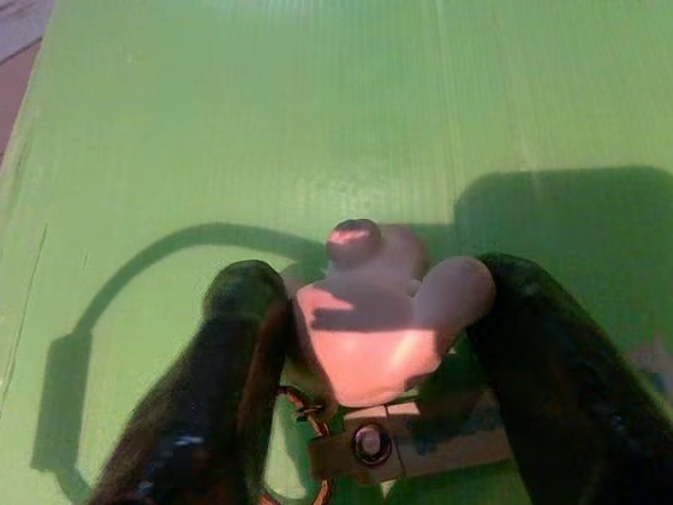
1. camera to the pink charm at (370, 322) distance pls
[meters]
0.089
2. Distance from camera: which is greater, the spot at (89, 52) or the spot at (172, 160)?
spot at (89, 52)
3. What is the distance between the spot at (89, 52) and the spot at (422, 100), measured point to point, in meters?
0.116
4. Depth to the spot at (671, 55), please. [meters]
0.116
5. Could you estimate how far the spot at (422, 100) is from the camera, in meters?
0.125
6. For my depth test, please say which of the spot at (248, 85) and the spot at (507, 128) is the farther object.
spot at (248, 85)
7. Distance between the spot at (671, 55) and the pink charm at (370, 322) please
[meters]
0.100
